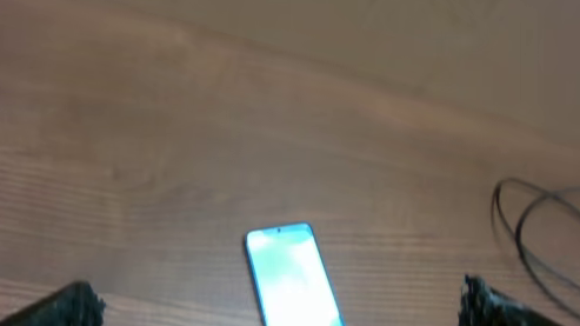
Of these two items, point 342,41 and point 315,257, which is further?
point 342,41

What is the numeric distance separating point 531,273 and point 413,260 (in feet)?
0.565

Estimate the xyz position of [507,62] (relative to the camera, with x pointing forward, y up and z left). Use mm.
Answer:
(573, 149, -324)

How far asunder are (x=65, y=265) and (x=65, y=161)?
0.107 m

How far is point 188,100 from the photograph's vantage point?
46.6 centimetres

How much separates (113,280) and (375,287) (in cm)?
25.8

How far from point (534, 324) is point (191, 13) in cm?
54.2

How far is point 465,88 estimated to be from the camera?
24.16 inches

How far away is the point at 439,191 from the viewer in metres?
0.515

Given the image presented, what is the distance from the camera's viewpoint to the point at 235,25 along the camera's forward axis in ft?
1.763

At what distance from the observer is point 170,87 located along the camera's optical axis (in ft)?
1.534

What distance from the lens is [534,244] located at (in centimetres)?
51.6

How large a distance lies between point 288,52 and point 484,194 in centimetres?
34.6

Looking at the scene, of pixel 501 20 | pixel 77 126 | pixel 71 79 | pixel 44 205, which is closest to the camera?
pixel 44 205

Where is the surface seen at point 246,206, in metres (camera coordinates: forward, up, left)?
(0.410, -0.047, 0.047)

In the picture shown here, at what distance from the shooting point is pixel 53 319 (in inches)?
3.00

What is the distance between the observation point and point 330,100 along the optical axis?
1.798 feet

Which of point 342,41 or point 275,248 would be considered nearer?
point 275,248

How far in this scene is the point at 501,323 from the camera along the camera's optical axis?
81 mm

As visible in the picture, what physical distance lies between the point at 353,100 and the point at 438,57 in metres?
0.142

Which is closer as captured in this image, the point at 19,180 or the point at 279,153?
the point at 19,180

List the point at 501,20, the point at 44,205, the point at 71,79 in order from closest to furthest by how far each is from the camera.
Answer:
the point at 44,205 < the point at 71,79 < the point at 501,20

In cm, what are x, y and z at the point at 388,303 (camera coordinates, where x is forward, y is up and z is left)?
(39.9, -14.6, -10.3)
